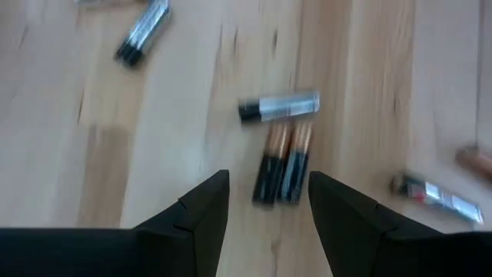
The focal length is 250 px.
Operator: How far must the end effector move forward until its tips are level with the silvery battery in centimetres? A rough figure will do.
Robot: 6 cm
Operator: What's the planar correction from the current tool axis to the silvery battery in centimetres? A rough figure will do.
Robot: 1 cm right / 2 cm up
